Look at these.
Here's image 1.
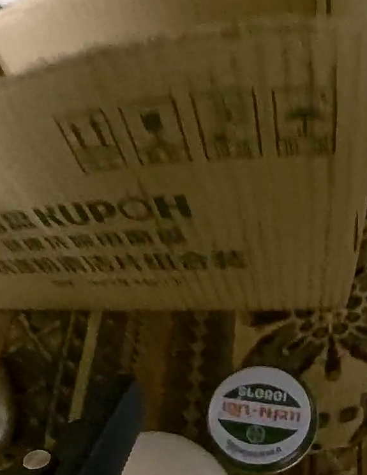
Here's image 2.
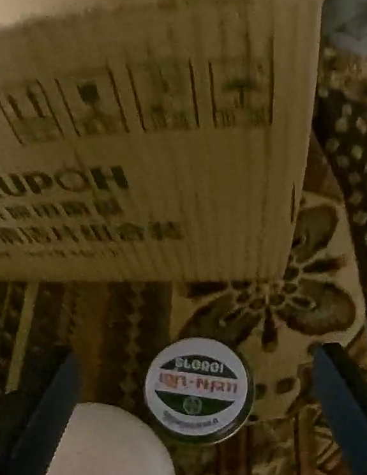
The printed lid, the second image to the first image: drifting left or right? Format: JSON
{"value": "right"}

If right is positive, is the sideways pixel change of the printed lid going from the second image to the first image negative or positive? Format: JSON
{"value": "positive"}

